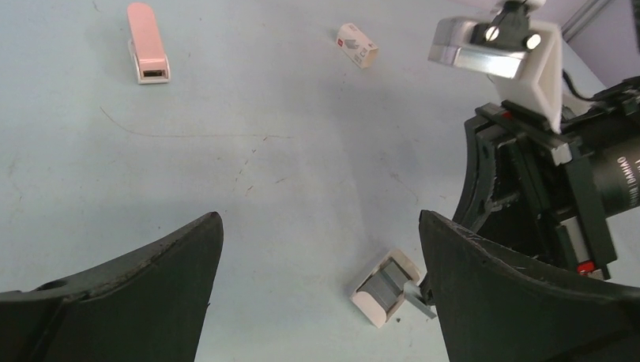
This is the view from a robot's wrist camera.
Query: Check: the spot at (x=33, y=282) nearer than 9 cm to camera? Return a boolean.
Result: false
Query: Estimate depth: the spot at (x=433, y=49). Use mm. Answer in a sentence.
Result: The spot at (x=433, y=49) has a depth from the camera of 183 mm.
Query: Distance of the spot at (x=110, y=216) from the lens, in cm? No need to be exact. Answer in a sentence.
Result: Looking through the camera, the spot at (x=110, y=216) is about 24 cm away.
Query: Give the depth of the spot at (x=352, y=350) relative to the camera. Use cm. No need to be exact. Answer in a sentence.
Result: In this image, the depth of the spot at (x=352, y=350) is roughly 24 cm.
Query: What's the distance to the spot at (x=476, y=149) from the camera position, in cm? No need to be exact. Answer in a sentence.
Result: The estimated depth of the spot at (x=476, y=149) from the camera is 19 cm.
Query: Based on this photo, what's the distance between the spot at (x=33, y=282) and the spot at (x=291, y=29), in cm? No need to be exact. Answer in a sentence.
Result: In the real scene, the spot at (x=33, y=282) and the spot at (x=291, y=29) are separated by 37 cm, point to point.
